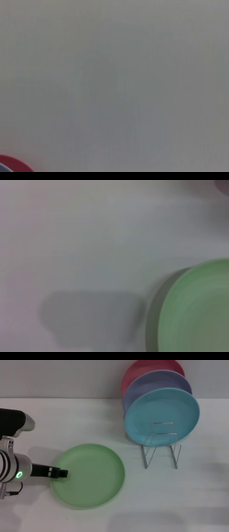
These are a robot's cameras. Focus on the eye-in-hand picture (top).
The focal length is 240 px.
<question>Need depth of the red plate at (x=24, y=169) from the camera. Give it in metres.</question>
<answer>Its depth is about 0.373 m.</answer>
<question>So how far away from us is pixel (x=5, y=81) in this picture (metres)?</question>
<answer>0.408 m from the camera.</answer>
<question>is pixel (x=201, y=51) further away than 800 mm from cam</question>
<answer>no</answer>
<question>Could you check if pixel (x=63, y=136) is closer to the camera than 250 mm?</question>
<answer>no</answer>
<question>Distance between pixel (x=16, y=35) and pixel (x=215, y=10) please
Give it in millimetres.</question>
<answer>Best guess: 344 mm.</answer>
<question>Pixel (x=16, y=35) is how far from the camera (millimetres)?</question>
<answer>422 mm, roughly.</answer>
